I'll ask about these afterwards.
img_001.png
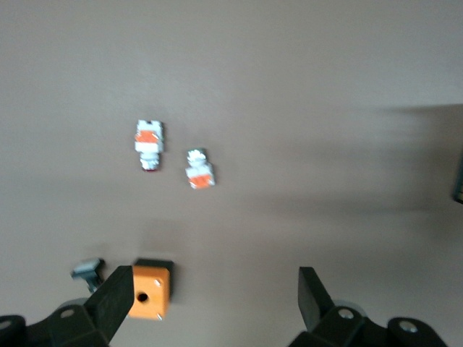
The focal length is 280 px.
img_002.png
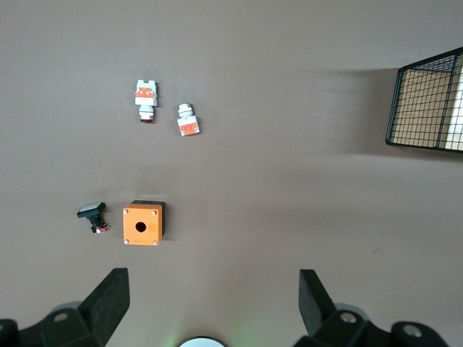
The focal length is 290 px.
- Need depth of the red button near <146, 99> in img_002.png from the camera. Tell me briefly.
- Its depth is about 57.8 cm.
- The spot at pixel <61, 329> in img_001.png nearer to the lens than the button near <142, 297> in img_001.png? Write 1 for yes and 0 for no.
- 1
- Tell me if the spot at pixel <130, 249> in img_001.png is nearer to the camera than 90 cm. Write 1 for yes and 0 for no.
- 1
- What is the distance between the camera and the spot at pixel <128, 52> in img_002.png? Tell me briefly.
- The depth is 58.8 cm.
